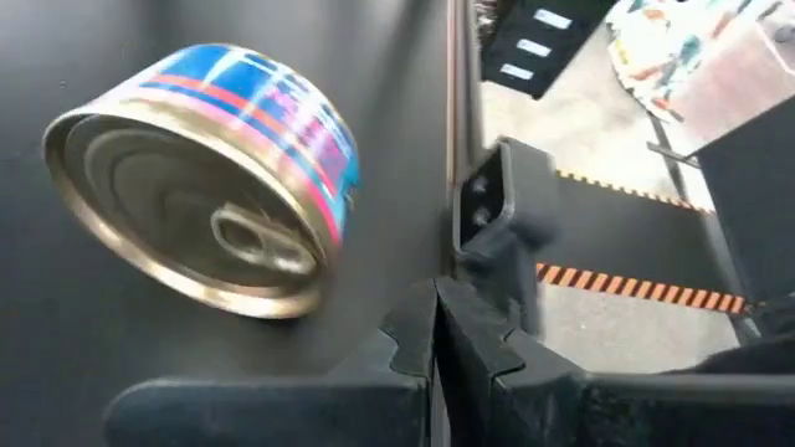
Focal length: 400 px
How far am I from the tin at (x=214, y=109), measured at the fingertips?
I estimate 73 mm.
